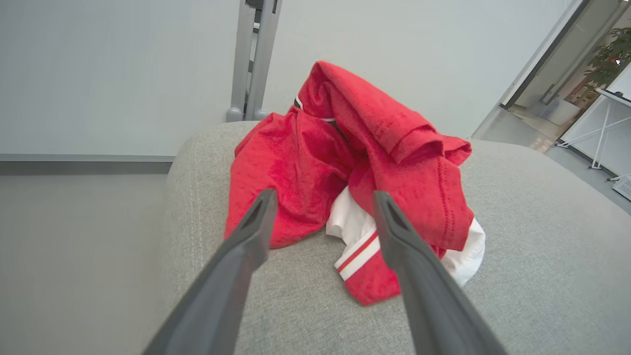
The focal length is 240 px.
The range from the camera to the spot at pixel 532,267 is 28.1 cm.
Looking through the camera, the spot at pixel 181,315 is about 5.6 cm away.
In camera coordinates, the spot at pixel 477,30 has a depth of 70.5 cm.
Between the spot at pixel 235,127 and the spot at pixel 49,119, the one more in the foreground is the spot at pixel 235,127.
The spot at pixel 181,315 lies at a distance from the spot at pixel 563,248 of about 48.4 cm.
